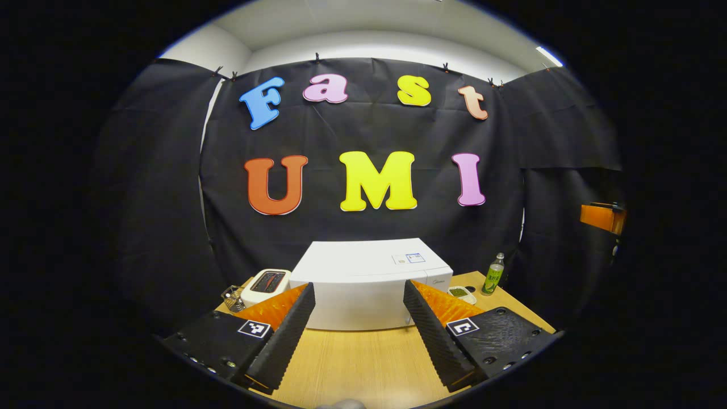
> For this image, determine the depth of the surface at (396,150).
Somewhere near 78.6 cm.
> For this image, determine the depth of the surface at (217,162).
Somewhere near 64.5 cm.
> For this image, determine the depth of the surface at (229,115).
Somewhere near 63.2 cm.
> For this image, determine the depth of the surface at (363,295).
Somewhere near 36.9 cm.
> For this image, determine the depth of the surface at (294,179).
Somewhere near 74.5 cm.
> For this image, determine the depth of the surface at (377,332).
Somewhere near 41.6 cm.
